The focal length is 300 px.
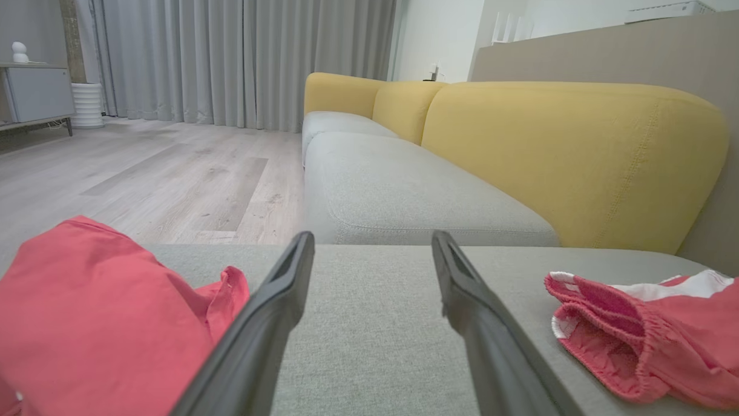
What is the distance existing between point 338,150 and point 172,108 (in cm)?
302.4

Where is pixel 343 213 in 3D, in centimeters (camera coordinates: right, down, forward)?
(-5.2, 1.1, 60.1)

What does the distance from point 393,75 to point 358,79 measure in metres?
0.732

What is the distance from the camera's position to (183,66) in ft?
10.003

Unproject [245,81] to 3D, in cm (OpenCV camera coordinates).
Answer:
(-133.8, -136.8, 323.4)

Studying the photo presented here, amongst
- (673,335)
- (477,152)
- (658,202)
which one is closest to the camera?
(673,335)

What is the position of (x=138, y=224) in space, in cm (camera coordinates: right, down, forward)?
(-88.0, 6.4, 111.2)

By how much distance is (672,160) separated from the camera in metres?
0.585

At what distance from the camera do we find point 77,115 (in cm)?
233.8

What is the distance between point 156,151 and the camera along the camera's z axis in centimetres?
205.1

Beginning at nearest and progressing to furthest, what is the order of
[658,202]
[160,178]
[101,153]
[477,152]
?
[658,202], [477,152], [160,178], [101,153]

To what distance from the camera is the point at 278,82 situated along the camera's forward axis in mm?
3312

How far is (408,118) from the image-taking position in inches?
71.10

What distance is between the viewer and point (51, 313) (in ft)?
0.534

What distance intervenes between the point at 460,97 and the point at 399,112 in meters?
0.732

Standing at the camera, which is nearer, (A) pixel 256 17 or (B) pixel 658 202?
(B) pixel 658 202

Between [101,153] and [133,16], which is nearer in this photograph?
[101,153]

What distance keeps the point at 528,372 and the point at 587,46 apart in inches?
53.99

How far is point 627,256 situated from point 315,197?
26.03 inches

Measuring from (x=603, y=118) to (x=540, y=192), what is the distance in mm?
222

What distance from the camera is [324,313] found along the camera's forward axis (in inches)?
10.25

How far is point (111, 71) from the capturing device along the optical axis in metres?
2.921
